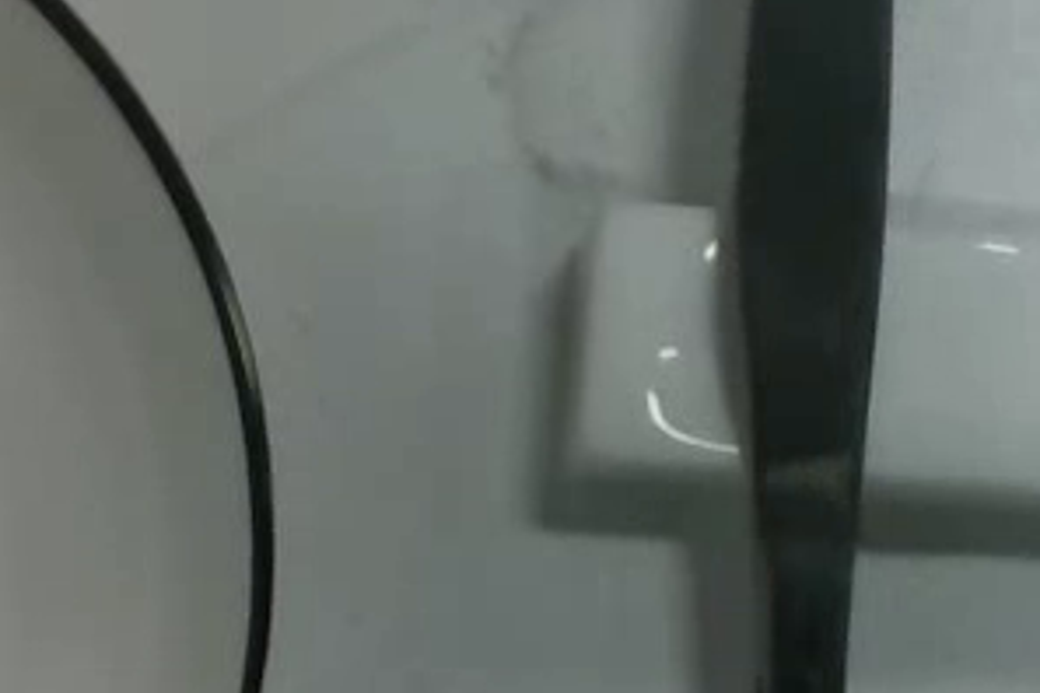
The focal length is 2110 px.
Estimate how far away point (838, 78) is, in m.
0.237
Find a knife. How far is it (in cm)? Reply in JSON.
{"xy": [817, 50], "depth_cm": 23.8}
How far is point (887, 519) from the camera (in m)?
0.245
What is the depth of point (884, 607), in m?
0.246
